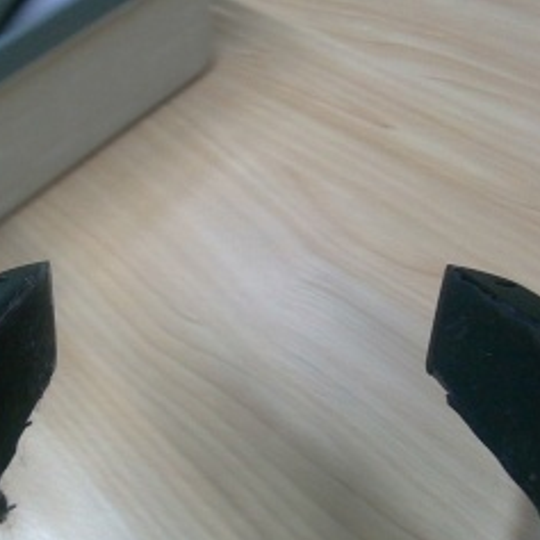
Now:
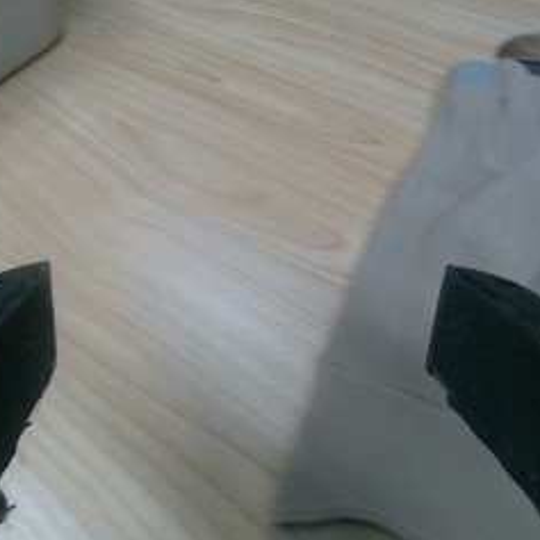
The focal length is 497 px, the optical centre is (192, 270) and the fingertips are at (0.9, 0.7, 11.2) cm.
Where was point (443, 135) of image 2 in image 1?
out of view
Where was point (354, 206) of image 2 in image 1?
out of view
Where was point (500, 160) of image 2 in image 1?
out of view
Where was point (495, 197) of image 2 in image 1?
out of view
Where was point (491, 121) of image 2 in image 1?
out of view
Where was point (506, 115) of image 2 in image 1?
out of view
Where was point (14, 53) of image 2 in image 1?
[170, 81]
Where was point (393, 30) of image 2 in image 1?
out of view
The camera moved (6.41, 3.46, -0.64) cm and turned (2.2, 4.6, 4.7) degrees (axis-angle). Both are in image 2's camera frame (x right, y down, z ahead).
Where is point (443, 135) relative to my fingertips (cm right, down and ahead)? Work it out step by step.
In image 1: out of view, so can't triangulate
Estimated depth ≈ 22.3 cm
Right of the camera = (x - centre x) · depth / focal length = (443 - 192) · 22.3 / 497 = 11.3 cm
Down from the camera = (y - centre y) · depth / focal length = (135 - 270) · 22.3 / 497 = -6.1 cm
From the fingertips = (right, down, depth) - fingertips = (11.3, -6.1, 22.3) - (0.9, 0.7, 11.2) = (10.4, -6.8, 11.1) cm
Is that point where the fingertips would close? no
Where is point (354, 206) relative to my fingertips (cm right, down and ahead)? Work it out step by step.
In image 1: out of view, so can't triangulate
Estimated depth ≈ 22.3 cm
Right of the camera = (x - centre x) · depth / focal length = (354 - 192) · 22.3 / 497 = 7.3 cm
Down from the camera = (y - centre y) · depth / focal length = (206 - 270) · 22.3 / 497 = -2.9 cm
From the fingertips = (right, down, depth) - fingertips = (7.3, -2.9, 22.3) - (0.9, 0.7, 11.2) = (6.4, -3.6, 11.1) cm
Is that point where the fingertips would close? no
